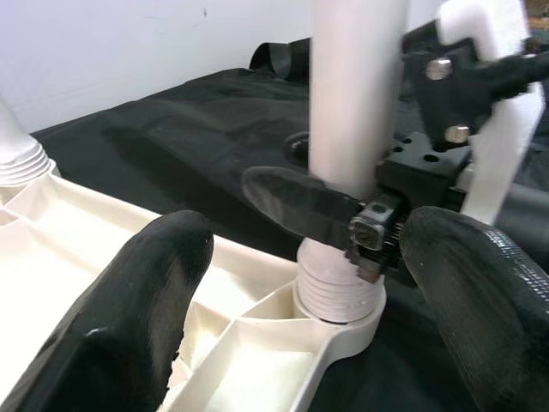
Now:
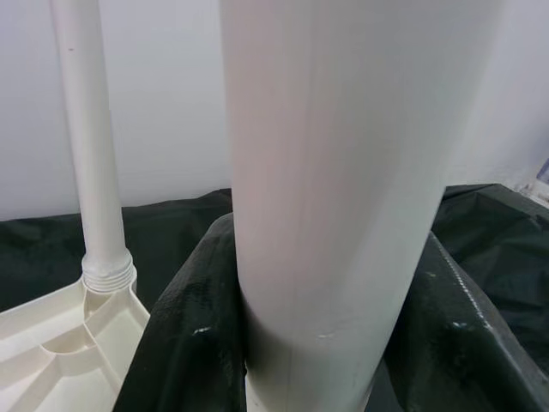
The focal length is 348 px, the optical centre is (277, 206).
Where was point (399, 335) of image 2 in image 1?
on the gripper
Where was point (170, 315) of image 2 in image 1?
on the gripper
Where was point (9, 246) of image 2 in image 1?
out of view
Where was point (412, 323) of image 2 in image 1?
on the gripper
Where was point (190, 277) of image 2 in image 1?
on the gripper
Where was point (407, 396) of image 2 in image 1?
on the gripper
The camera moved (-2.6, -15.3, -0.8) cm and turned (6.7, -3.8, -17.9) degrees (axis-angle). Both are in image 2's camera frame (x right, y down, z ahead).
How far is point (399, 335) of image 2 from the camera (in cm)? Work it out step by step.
Match in image 1: it moves with the camera, so can't triangulate
Depth by eye: about 6.3 cm
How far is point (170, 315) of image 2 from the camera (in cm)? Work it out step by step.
Match in image 1: it moves with the camera, so can't triangulate
Depth by eye: about 5.8 cm
